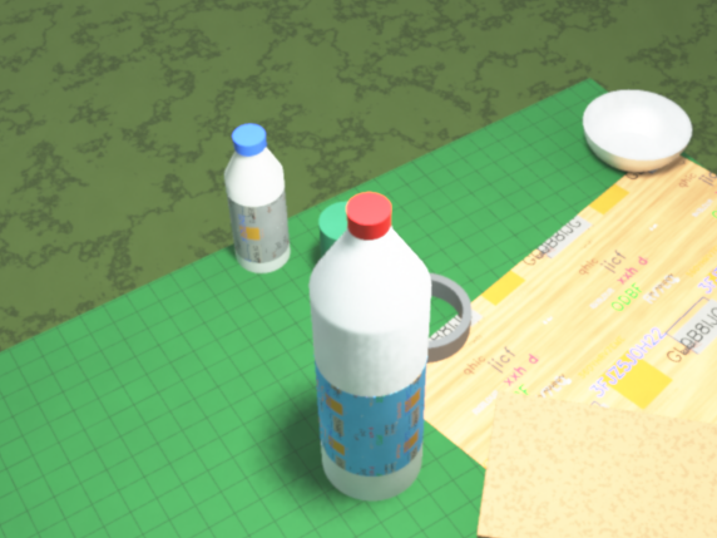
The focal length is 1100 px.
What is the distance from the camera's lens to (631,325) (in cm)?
106.0

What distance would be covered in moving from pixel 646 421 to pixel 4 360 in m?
0.59

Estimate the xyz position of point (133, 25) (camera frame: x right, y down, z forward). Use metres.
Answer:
(-0.521, -0.563, 2.522)

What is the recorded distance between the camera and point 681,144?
1189 millimetres

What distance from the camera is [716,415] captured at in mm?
990

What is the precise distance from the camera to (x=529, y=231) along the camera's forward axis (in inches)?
45.06

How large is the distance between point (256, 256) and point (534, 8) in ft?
5.38

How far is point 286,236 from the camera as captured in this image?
1.10 m

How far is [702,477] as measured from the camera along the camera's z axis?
2.871 ft

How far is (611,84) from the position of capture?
235.0 centimetres

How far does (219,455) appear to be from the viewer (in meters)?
0.97

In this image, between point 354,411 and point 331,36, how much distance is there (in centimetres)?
175.8

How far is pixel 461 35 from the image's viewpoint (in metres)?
2.47

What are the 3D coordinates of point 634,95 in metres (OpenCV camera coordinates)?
(0.307, -0.192, 1.227)

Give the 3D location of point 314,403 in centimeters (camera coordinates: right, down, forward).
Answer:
(-4.1, 12.3, 100.6)
